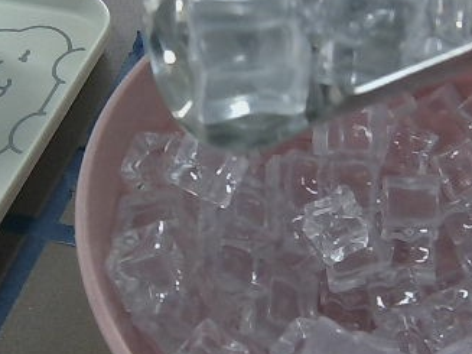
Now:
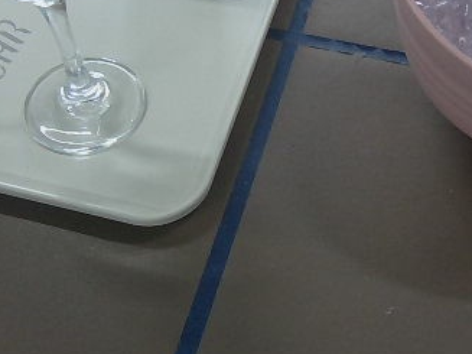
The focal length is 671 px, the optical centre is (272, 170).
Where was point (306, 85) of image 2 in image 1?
[40, 313]
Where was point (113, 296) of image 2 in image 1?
out of view
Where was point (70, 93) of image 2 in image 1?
out of view
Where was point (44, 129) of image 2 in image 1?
out of view
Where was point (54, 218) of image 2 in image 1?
out of view
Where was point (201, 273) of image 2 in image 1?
out of view
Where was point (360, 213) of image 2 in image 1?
out of view
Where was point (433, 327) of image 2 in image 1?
out of view
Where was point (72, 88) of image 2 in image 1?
out of view
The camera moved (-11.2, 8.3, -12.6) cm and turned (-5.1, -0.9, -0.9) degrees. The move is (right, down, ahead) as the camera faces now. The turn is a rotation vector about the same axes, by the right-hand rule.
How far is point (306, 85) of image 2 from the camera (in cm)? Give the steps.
Match in image 1: (40, 313)
Lens distortion: small
Without the rotation = (40, 313) rotated by (5.1, 0.9, 0.9) degrees = (53, 247)
Parallax in x = 53 - 306 = -253 px
Pixels from centre = 53 - 272 = -219 px
Depth = (focal length * move right - pixels from centre * move ahead) / parallax = (671 * (-11.2) - (-219) * (-12.6)) / (-253) = (-7515.2 - 2759.4) / (-253) = -10274.6 / (-253) = 40.6 cm
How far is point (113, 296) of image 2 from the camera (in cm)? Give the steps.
Match in image 1: out of view, so can't triangulate
Depth by eye: about 33.1 cm
